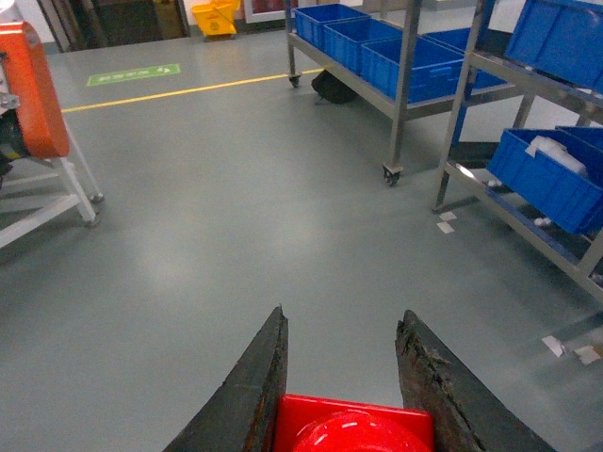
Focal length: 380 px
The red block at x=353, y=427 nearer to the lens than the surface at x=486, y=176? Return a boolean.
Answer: true
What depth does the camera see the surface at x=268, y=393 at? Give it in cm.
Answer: 7.2 centimeters
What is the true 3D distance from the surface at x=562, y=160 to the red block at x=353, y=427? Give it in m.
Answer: 1.409 meters
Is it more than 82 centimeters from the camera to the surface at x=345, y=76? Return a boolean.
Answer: true
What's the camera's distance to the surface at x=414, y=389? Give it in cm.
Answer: 8.1 centimeters
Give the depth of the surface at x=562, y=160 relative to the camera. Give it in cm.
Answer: 119.5 centimeters
